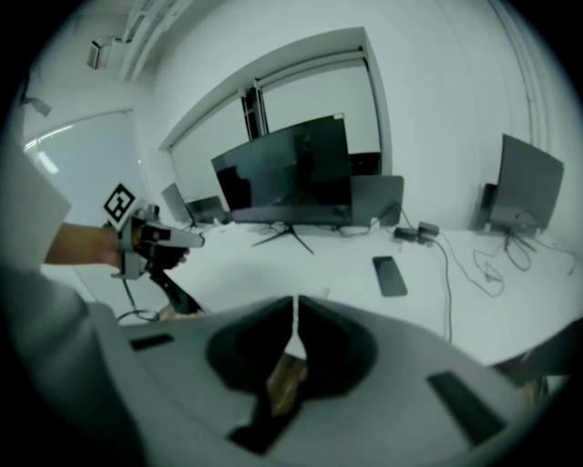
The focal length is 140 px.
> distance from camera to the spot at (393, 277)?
It's 347 millimeters away.
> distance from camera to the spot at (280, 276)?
It's 467 millimeters away.
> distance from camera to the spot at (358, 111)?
It's 593 millimeters away.
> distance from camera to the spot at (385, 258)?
It's 422 millimeters away.
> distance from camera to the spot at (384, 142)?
It's 570 millimeters away.
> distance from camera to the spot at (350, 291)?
It's 363 millimeters away.
